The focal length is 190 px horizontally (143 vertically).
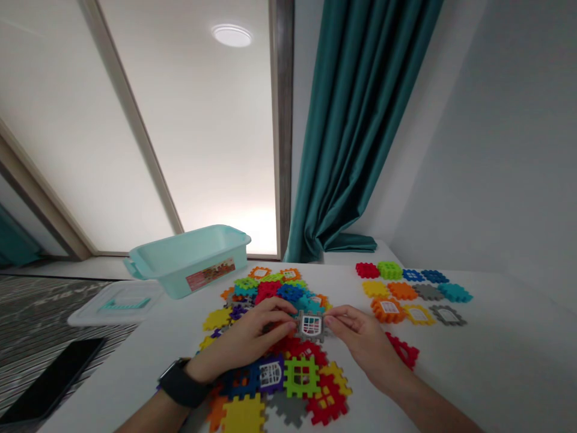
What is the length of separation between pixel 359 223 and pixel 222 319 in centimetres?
101.3

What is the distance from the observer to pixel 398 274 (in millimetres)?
488

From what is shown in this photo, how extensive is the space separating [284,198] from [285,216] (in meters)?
0.153

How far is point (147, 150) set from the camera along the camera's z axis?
106.9 cm

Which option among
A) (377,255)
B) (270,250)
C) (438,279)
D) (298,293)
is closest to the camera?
(298,293)

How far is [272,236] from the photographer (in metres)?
1.543

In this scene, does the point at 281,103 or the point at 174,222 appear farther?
the point at 174,222

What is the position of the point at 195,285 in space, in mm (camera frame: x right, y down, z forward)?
(-218, 217, 455)

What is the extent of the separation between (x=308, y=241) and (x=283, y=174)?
1.825 feet

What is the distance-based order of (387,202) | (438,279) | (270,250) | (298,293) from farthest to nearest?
(270,250) → (387,202) → (438,279) → (298,293)

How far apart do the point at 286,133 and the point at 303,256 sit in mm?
958

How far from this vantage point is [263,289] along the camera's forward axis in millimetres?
431

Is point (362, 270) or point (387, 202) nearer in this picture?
point (362, 270)

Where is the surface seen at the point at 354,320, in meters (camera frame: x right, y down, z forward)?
(0.106, 0.221, 0.297)

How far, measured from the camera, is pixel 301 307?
388mm

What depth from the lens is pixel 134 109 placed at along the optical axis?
3.122ft

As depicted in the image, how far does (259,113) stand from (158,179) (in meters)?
0.813

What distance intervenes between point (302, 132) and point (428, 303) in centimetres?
96.5

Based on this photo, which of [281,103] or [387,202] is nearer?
[281,103]

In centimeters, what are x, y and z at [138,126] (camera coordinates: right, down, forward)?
(-75.7, -60.8, 98.7)

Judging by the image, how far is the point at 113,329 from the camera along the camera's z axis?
566mm

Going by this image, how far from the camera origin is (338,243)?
1108 mm

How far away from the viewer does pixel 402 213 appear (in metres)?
1.092
